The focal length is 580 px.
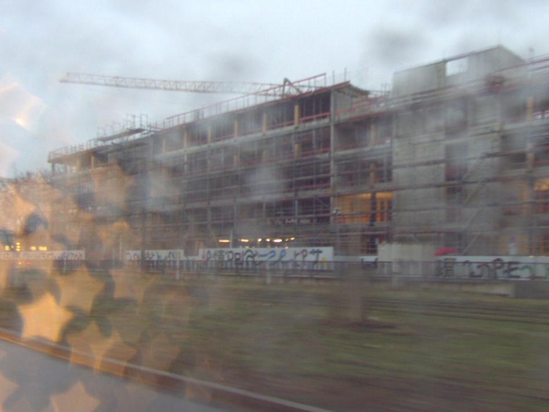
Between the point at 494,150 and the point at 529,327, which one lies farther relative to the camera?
the point at 494,150

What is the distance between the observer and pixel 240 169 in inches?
2754

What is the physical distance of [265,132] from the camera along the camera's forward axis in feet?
229

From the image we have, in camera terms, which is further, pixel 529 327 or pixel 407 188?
pixel 407 188

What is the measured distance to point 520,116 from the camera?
46.3 m

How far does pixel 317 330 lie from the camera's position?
37.2ft

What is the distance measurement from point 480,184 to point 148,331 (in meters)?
42.8

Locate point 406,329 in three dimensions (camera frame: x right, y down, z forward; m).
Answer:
(2.73, 2.47, 11.57)

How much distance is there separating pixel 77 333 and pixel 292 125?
187 feet

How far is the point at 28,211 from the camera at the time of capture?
2791 cm

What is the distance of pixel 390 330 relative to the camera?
1133cm

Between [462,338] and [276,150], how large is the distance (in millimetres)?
66255

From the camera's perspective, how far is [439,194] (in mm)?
51277

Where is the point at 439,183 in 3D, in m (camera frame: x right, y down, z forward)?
(14.47, -1.91, 49.43)

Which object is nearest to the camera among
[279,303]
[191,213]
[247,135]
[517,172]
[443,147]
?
[279,303]

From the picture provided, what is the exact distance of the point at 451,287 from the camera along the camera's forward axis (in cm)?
2945

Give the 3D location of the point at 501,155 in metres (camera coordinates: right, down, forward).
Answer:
(18.92, -4.10, 46.65)

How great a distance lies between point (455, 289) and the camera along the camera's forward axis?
29278mm

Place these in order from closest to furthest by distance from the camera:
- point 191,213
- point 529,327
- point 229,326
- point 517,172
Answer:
point 229,326 < point 529,327 < point 517,172 < point 191,213

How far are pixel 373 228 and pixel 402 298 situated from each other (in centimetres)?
3344

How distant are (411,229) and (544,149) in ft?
46.4

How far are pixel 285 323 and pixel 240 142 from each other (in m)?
61.2

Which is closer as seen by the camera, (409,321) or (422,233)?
(409,321)
